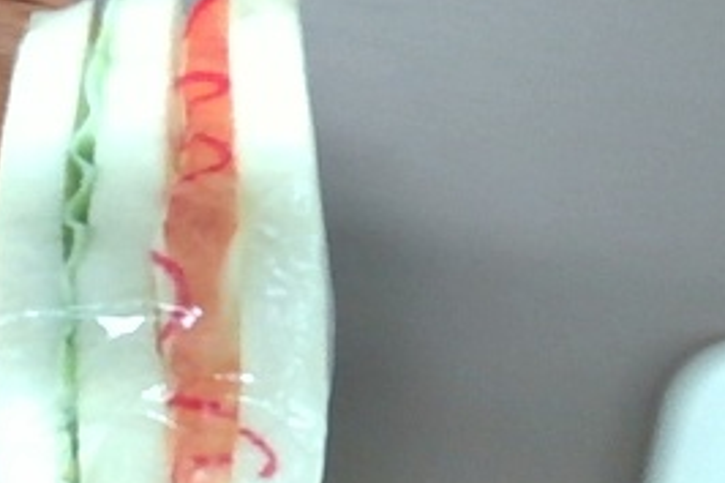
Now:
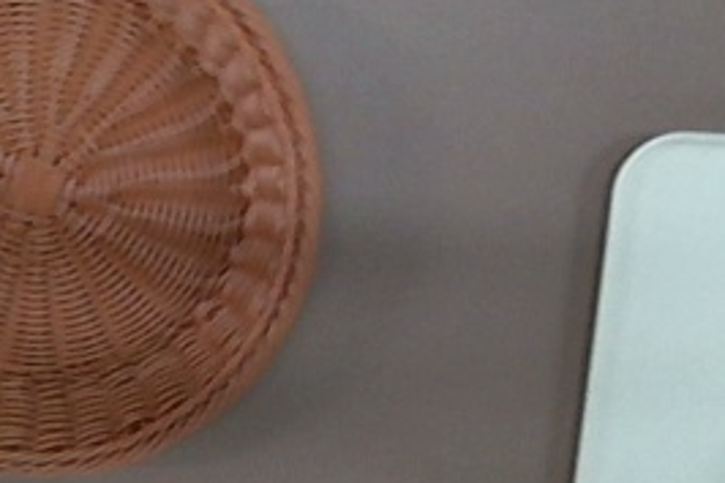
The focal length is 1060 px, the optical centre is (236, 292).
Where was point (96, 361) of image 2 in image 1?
out of view
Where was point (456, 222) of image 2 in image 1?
[452, 429]
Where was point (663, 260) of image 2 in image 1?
out of view
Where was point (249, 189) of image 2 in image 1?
hidden
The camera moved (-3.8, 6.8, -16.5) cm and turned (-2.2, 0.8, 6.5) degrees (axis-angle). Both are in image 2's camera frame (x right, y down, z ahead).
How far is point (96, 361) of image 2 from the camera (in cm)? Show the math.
Same point in image 1: out of view, so can't triangulate
Estimated depth ≈ 59.3 cm
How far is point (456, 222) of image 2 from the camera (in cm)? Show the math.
Same point in image 1: (452, 429)
Lens distortion: small
With the camera's turn undone = (452, 429) rotated by (2.2, -0.8, -6.5) degrees = (448, 363)
Shift in y = 363 − 222 = 141 px
Pixels from centre = 363 − 292 = 71 px
Depth = (focal length × move down − pixels from centre × move ahead) ÷ shift = (1060 × 6.8 − 71 × (-16.5)) ÷ 141 = (7208 − (-1171.5)) ÷ 141 = 8379.5 ÷ 141 = 59.4 cm
